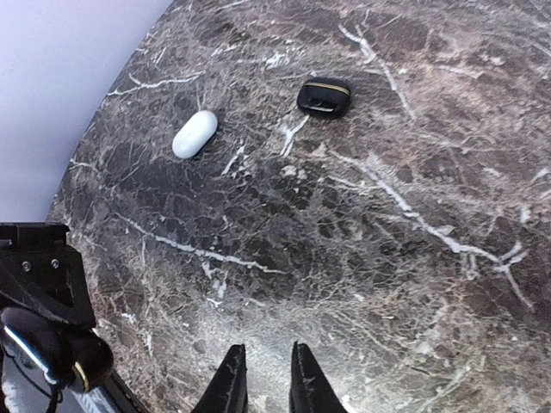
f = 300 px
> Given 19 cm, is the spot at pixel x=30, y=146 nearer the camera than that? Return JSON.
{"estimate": false}
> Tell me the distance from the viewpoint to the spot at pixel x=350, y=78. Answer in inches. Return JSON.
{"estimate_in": 11.3}
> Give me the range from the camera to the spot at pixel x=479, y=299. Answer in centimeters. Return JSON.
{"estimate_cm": 18.1}
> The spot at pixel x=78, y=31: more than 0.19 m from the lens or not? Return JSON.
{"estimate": true}
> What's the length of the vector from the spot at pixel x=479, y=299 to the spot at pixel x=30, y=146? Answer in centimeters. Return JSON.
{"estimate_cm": 75.4}
